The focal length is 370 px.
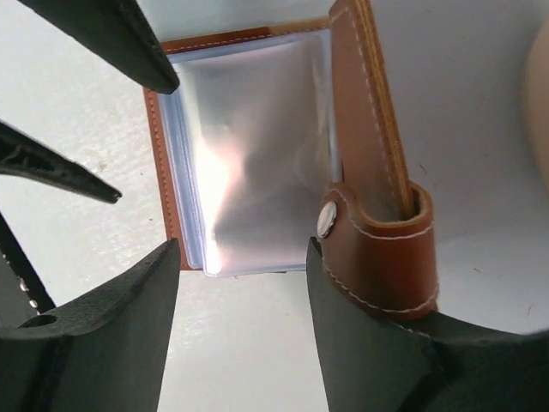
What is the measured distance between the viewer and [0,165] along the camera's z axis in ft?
0.255

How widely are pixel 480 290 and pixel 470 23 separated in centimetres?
10.3

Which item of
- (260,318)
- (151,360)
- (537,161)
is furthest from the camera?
(260,318)

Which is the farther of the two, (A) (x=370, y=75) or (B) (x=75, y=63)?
(B) (x=75, y=63)

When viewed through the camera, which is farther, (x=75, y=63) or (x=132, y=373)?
(x=75, y=63)

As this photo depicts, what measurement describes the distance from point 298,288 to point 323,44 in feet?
0.355

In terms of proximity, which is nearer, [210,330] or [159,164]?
[159,164]

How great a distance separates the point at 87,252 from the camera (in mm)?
206

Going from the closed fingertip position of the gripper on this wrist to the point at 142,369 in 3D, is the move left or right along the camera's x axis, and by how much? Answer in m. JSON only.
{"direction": "left", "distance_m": 0.020}

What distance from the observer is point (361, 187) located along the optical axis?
0.094 metres

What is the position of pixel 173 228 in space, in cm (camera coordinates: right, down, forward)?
(-5.0, 1.1, 17.9)

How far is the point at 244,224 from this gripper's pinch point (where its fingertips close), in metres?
0.011

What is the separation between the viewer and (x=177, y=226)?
6.94 inches

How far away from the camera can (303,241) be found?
156mm

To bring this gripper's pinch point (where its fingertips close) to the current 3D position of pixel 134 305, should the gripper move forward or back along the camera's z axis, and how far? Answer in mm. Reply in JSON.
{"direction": "back", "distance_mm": 65}

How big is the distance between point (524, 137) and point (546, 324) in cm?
7.9

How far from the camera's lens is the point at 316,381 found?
7.80 inches

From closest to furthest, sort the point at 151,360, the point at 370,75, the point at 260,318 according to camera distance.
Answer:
1. the point at 370,75
2. the point at 151,360
3. the point at 260,318

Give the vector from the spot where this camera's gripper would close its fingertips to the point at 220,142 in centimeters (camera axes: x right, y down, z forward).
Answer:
(-0.9, -4.2, -0.1)

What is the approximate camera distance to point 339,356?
0.100 meters

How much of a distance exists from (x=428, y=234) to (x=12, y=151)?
0.093m

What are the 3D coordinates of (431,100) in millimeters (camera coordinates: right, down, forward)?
(57, -38, 139)

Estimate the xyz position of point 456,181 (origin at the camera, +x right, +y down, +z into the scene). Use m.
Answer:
(0.069, -0.009, 0.147)

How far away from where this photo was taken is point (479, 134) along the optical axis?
139mm

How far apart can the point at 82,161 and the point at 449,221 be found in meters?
0.174

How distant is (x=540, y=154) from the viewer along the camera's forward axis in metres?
0.126

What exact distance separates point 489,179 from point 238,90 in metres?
0.100
